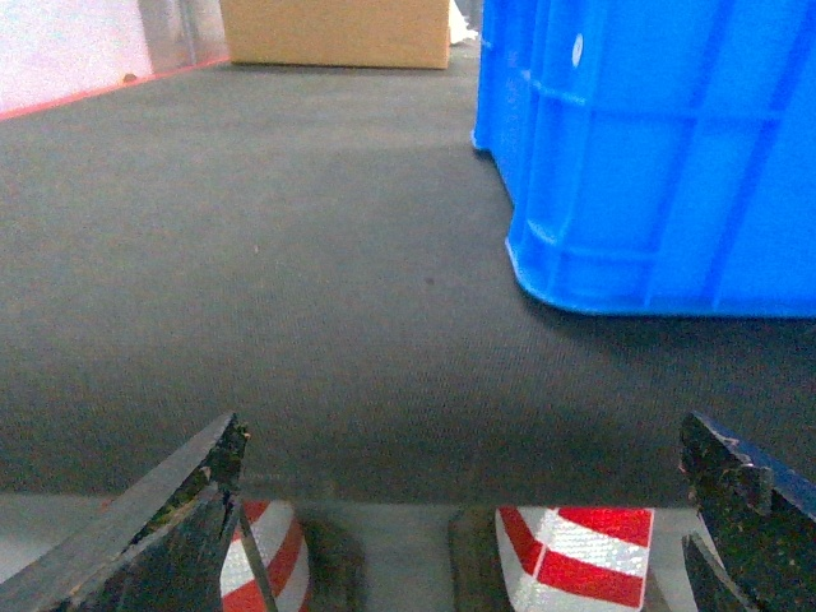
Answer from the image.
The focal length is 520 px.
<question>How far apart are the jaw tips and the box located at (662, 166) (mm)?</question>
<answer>Roughly 147 mm.</answer>
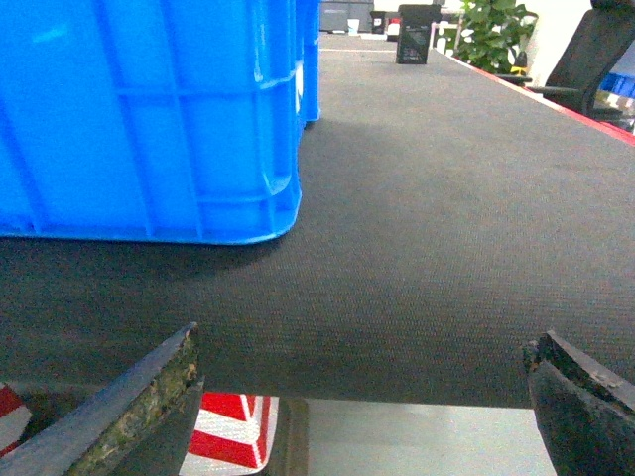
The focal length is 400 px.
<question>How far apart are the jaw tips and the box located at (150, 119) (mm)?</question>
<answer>Roughly 152 mm.</answer>
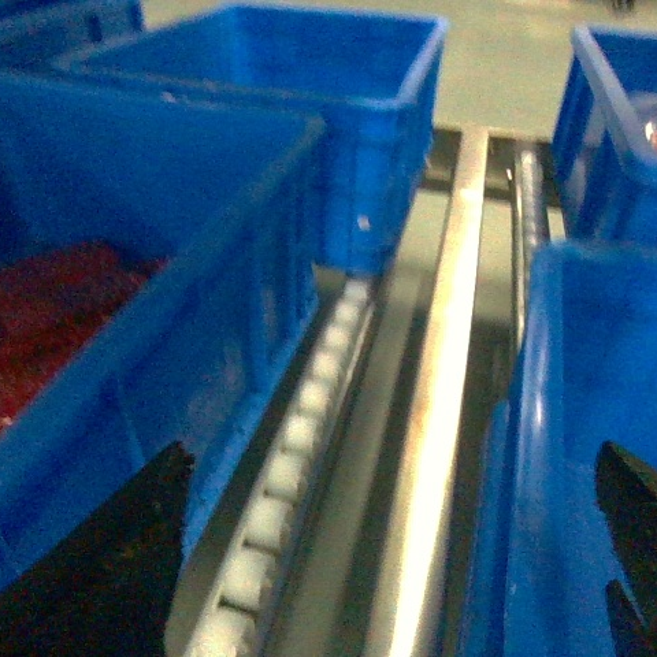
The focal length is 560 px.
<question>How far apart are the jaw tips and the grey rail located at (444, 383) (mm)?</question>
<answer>Roughly 336 mm.</answer>
